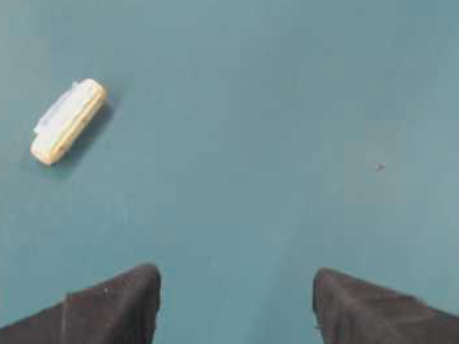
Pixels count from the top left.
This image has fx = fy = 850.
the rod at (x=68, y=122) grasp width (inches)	0.4
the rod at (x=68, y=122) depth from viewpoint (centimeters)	20.8
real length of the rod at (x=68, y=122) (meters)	0.025
